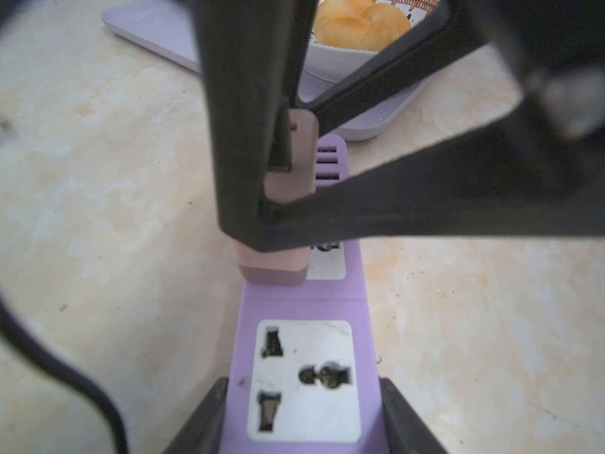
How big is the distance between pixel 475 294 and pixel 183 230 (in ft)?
0.52

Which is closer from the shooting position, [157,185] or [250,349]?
[250,349]

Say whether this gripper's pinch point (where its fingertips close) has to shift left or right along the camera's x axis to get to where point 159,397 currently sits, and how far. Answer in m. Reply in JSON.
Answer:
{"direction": "left", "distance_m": 0.051}

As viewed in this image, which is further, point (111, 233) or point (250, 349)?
point (111, 233)

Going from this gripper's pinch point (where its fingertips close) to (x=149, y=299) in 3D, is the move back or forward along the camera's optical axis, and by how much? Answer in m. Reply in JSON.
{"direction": "forward", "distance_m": 0.021}

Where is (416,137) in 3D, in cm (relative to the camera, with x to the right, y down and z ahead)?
(9.1, -6.7, 20.9)

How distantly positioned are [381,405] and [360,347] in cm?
1.6

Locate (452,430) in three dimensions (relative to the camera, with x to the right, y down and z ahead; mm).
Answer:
(57, 73, 99)

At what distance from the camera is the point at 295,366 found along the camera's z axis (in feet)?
0.25

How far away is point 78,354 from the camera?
99mm

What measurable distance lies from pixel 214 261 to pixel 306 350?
0.07 metres

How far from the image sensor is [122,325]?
0.351ft

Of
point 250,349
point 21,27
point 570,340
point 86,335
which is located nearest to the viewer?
point 250,349

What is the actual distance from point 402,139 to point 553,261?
11.8cm

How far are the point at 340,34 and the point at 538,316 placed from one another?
0.25 m

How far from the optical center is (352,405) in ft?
0.24

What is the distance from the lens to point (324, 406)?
7.1cm

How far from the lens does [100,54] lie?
247mm

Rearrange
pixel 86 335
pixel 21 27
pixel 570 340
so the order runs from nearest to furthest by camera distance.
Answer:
1. pixel 86 335
2. pixel 570 340
3. pixel 21 27

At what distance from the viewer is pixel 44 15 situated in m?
0.29

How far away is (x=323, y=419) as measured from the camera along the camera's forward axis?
7.0cm

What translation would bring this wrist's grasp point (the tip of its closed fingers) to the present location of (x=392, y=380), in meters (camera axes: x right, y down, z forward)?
(0.041, 0.007, 0.012)

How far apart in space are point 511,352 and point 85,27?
46.3 cm

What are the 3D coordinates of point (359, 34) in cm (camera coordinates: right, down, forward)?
(5.2, -16.6, 24.0)

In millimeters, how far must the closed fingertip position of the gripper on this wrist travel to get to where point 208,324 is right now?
43

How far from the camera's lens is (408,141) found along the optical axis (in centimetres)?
20.5

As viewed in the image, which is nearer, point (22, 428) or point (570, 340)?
point (22, 428)
